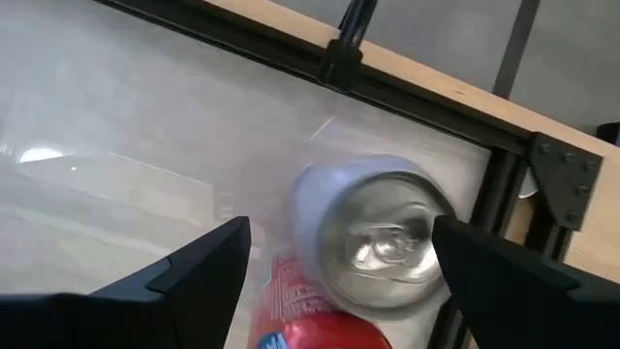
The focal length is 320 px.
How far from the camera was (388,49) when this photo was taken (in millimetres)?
233

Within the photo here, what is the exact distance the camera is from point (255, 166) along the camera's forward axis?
227 millimetres

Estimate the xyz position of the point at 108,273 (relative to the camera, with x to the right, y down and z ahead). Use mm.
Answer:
(-142, 68, 215)

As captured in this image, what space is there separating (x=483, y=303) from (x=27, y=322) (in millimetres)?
89

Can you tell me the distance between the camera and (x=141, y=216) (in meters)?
0.22

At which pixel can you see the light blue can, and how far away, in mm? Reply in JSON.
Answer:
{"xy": [373, 228], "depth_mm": 115}

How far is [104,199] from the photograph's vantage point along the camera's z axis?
0.701 ft

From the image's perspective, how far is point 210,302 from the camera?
7.6cm

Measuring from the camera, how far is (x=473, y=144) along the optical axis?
25.0cm

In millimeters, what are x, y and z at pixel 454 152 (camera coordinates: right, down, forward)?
(112, -18, 249)

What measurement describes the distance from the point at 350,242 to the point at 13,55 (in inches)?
9.79

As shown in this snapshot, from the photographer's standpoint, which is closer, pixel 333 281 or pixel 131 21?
pixel 333 281

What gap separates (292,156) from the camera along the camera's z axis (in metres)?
0.23

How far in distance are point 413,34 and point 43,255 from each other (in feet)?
1.00

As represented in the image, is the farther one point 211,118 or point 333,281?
point 211,118

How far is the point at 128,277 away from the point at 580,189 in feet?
0.98

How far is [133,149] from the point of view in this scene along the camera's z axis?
0.21 meters
